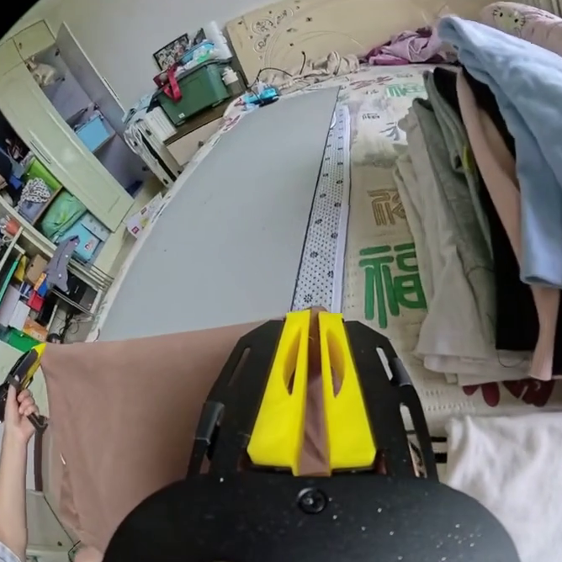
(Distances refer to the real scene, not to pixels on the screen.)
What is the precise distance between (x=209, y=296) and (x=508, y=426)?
1.303 feet

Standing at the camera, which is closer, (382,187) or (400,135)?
(382,187)

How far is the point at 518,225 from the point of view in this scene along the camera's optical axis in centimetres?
12.6

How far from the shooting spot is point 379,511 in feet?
0.10

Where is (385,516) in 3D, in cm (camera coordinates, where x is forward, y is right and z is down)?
(3.0, 2.1, 4.9)

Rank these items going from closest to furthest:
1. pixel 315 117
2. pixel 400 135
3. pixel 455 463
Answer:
pixel 455 463, pixel 400 135, pixel 315 117

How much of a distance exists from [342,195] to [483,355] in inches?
13.04

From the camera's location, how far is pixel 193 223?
0.55 meters

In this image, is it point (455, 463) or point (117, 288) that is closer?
point (455, 463)

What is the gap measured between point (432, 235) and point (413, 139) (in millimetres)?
188

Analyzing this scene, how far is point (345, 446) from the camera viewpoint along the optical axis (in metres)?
0.05

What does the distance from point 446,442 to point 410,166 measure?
38.8 cm

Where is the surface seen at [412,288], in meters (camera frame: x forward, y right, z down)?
(0.255, 0.157, 0.005)

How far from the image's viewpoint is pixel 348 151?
0.48 m

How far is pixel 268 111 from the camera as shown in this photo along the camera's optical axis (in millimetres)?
985

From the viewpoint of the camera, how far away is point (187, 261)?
454mm

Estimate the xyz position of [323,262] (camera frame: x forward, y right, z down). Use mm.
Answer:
(322, 58, -27)

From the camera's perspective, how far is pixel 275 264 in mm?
353

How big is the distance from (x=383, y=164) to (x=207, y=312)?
0.42 m

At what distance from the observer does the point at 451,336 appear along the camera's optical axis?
174 millimetres

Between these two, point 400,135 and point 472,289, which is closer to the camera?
point 472,289

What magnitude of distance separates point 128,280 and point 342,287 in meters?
0.54

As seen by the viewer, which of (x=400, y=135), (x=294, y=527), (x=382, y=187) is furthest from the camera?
(x=400, y=135)
